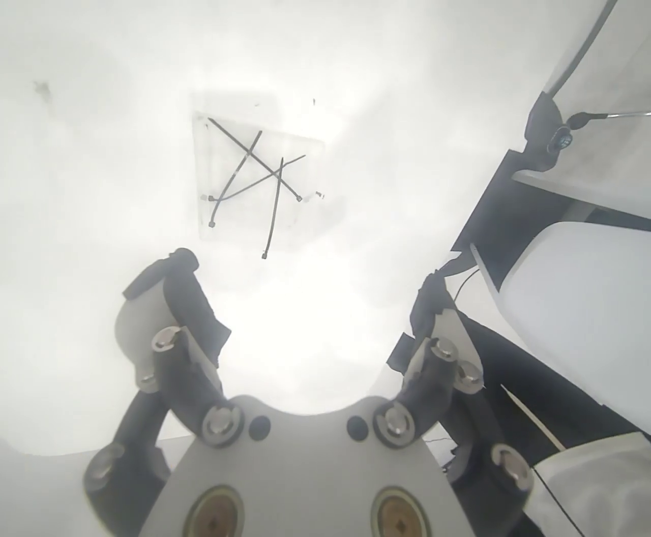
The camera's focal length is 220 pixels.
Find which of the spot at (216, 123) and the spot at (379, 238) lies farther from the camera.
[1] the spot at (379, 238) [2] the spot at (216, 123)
1
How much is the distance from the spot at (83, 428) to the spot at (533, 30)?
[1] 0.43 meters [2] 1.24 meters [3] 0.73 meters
3
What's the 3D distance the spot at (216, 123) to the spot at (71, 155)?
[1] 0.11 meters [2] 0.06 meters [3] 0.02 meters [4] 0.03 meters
1
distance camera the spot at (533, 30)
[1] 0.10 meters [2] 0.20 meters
2
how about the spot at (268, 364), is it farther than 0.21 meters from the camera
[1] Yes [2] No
1
